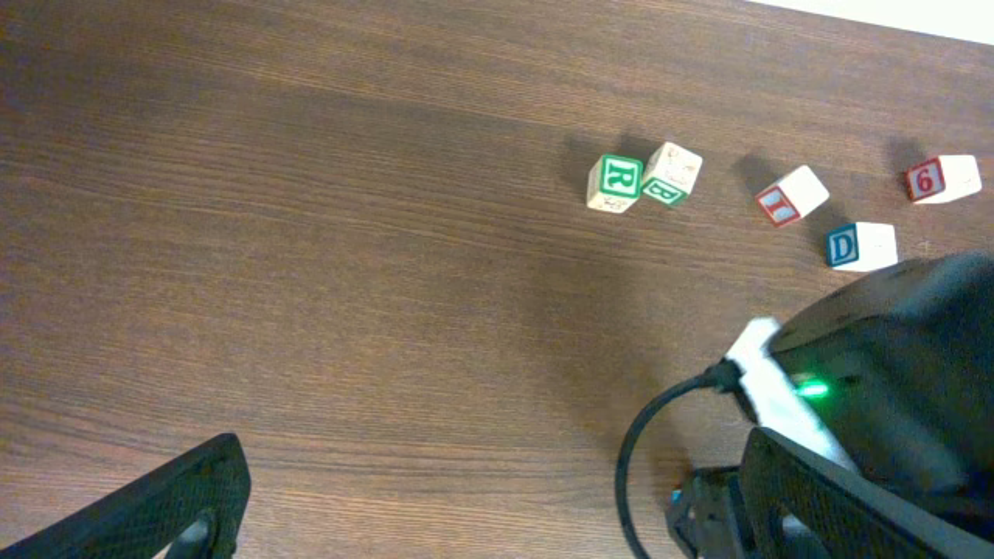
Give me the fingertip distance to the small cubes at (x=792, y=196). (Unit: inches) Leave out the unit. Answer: 14.3
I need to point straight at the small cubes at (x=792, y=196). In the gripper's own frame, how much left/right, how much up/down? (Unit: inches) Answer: right by 8.6; down by 1.4
